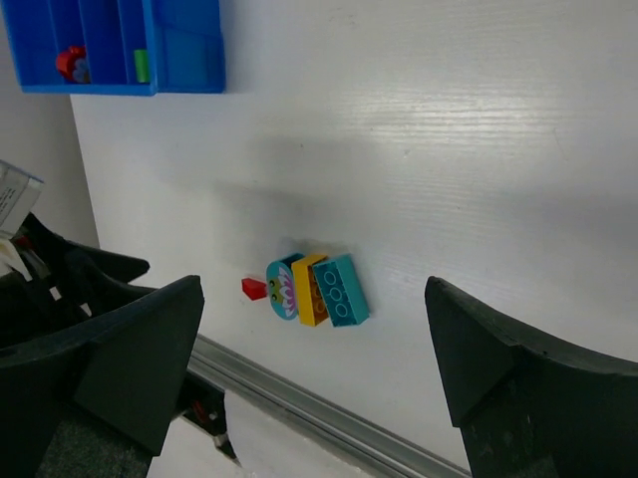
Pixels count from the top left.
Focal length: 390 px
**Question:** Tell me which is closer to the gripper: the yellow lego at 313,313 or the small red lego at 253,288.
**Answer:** The yellow lego

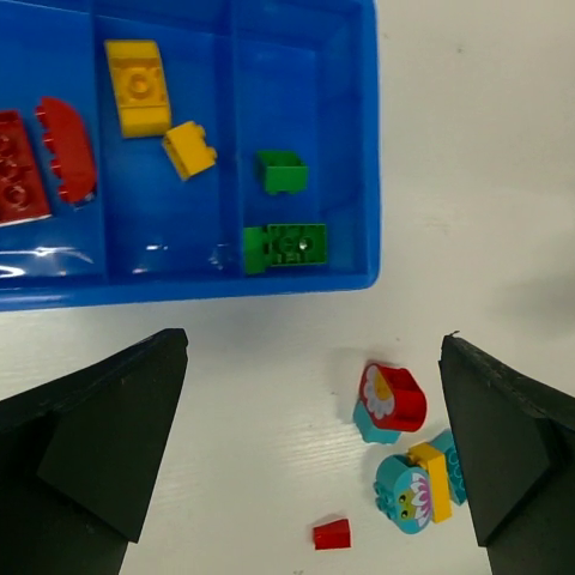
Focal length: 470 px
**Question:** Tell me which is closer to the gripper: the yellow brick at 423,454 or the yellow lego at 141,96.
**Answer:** The yellow lego

